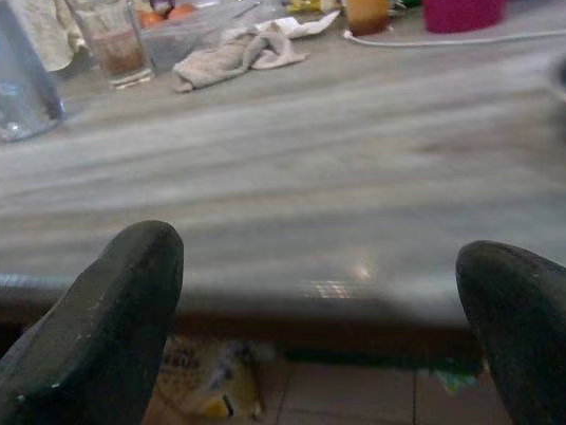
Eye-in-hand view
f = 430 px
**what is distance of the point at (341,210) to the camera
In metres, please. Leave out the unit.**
0.219

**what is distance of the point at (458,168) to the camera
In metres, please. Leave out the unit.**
0.227

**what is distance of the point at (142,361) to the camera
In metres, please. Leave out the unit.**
0.077

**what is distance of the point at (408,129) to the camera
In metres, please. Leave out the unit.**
0.277

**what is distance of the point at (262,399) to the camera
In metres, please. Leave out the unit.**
0.932

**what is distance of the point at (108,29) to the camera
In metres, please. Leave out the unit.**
0.523

